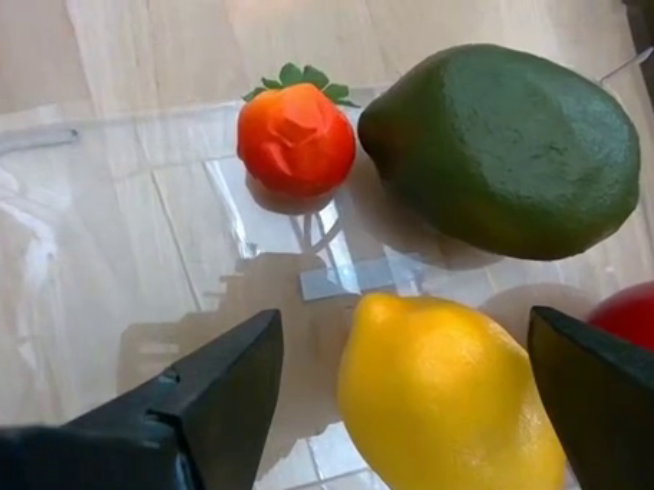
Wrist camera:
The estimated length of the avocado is 0.07 m.
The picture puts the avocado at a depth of 0.11 m.
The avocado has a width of 0.05 m.
